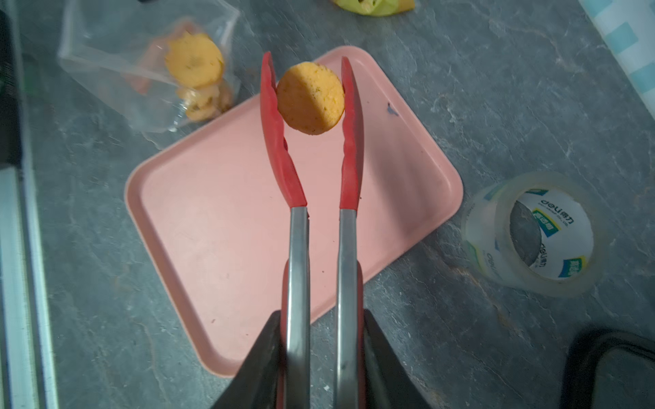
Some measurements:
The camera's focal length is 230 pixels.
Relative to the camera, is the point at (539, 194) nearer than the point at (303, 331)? No.
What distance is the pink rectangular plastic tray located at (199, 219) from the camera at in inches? 9 in.
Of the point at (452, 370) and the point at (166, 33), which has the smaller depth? The point at (452, 370).
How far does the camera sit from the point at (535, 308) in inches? 9 in.
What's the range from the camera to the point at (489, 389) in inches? 9 in.
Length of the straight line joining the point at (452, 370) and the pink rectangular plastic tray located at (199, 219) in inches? 11 in.
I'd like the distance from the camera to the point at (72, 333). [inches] 9 in.
